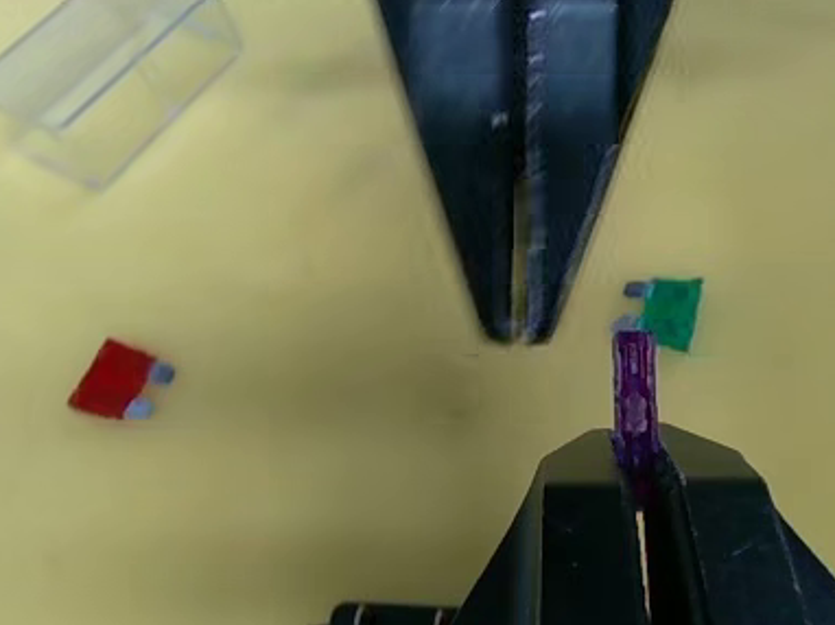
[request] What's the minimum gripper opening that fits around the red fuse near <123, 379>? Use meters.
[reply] 0.019m
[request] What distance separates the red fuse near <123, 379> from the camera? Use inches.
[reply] 8.1in
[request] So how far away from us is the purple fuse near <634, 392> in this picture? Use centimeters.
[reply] 8.6cm
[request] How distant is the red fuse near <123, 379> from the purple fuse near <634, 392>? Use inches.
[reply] 6.4in
